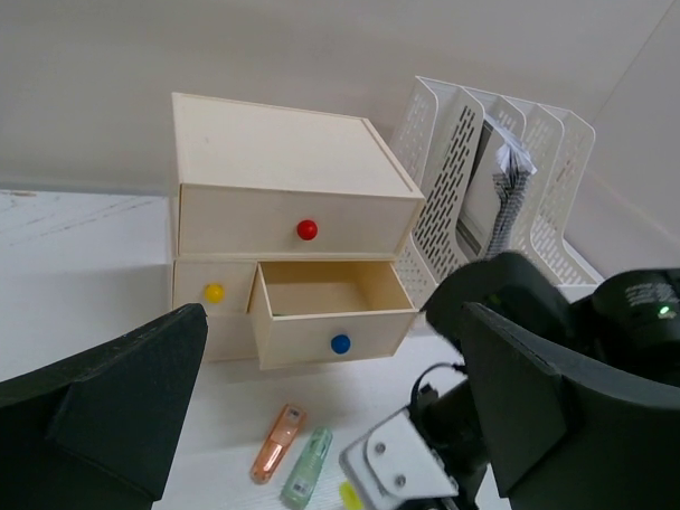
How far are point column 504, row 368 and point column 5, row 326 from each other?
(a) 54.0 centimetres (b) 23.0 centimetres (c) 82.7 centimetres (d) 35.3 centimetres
a

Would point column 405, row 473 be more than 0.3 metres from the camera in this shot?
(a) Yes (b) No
b

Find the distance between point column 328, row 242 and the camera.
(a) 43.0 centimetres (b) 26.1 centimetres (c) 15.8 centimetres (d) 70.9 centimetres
a

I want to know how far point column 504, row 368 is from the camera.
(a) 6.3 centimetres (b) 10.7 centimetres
b

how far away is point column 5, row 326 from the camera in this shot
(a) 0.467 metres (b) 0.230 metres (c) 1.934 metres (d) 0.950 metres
a

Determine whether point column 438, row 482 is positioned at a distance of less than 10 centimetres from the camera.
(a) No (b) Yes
a

